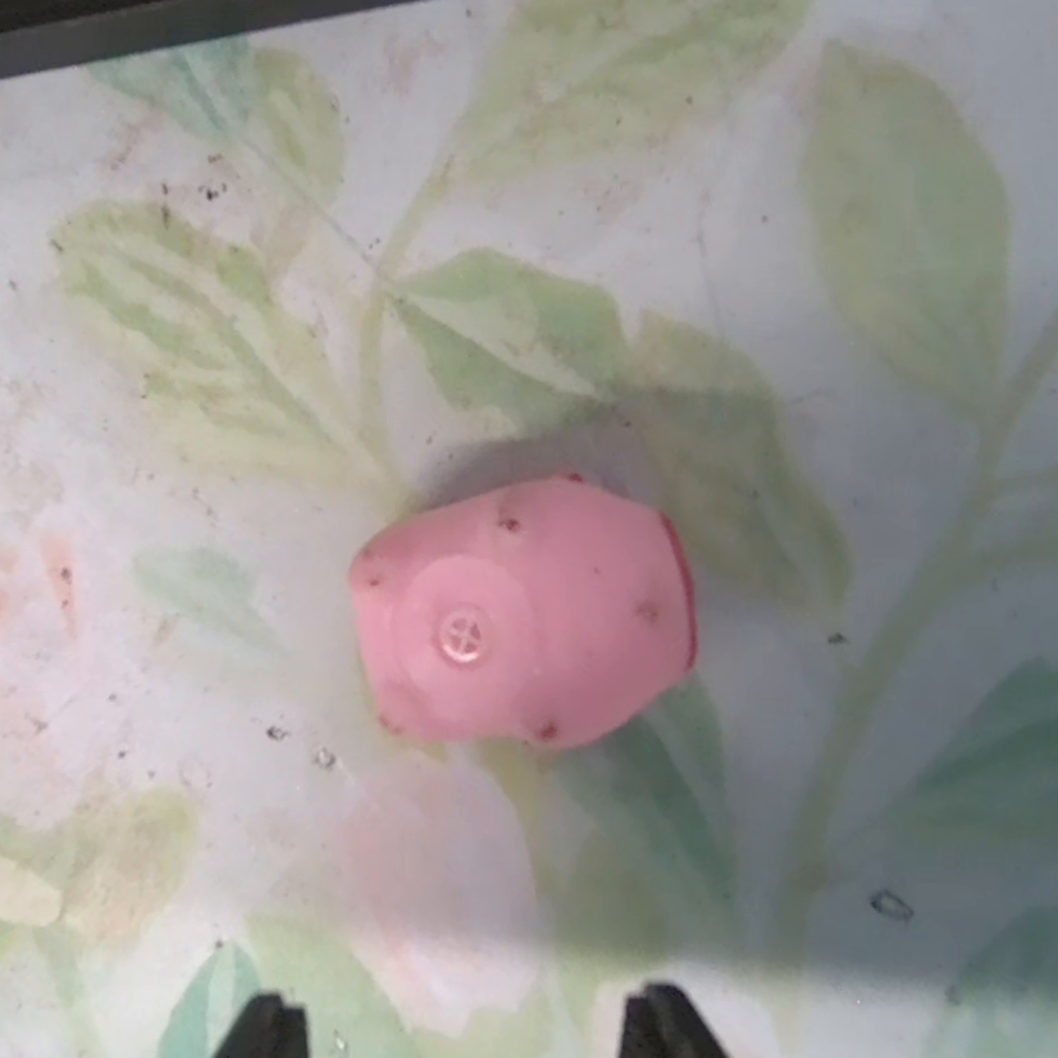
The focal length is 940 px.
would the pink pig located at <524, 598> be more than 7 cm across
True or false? False.
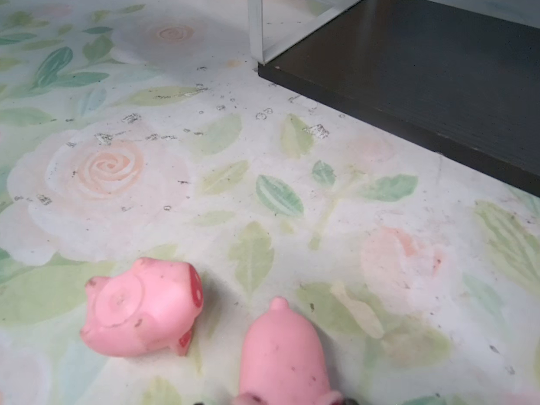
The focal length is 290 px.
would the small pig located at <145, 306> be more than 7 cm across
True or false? False.
